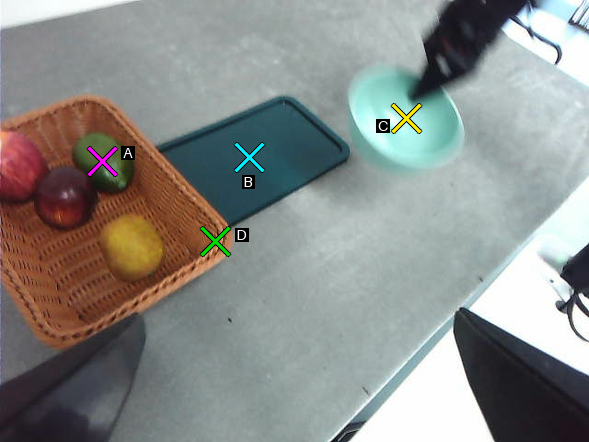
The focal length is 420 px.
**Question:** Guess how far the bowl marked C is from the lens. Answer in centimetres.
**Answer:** 53.6

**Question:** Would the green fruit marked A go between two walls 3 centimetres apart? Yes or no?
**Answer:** no

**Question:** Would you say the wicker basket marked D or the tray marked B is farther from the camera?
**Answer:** tray

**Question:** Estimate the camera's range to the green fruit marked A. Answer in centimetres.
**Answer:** 47.2

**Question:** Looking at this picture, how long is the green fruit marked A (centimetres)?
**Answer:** 7.7

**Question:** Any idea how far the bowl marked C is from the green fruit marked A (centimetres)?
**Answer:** 36.9

